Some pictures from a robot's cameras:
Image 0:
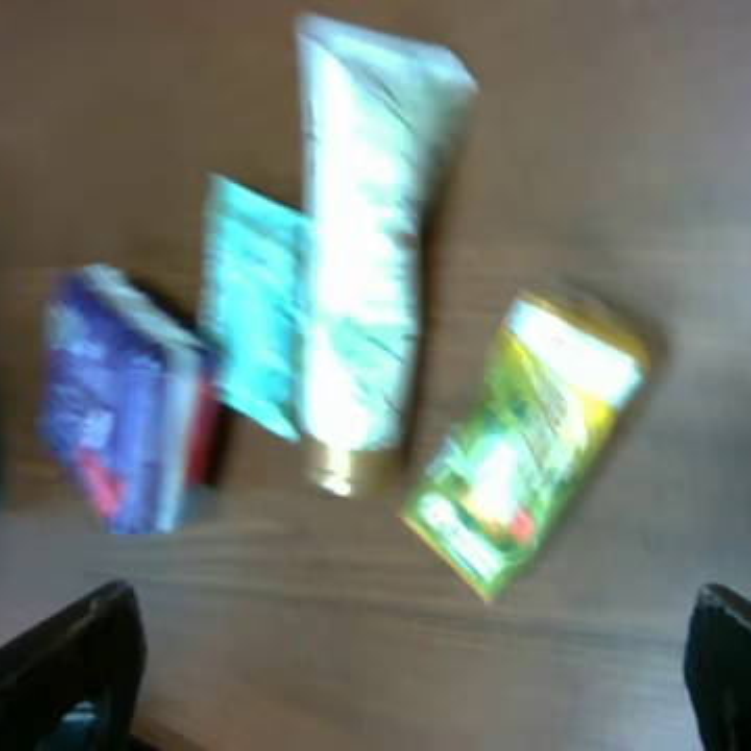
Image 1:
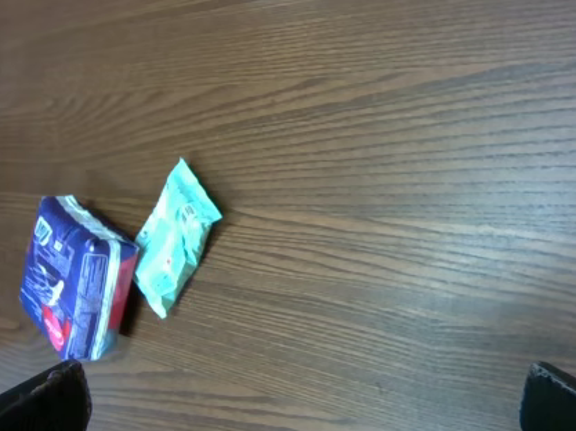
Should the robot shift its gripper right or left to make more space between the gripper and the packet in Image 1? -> right
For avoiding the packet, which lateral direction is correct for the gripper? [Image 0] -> left
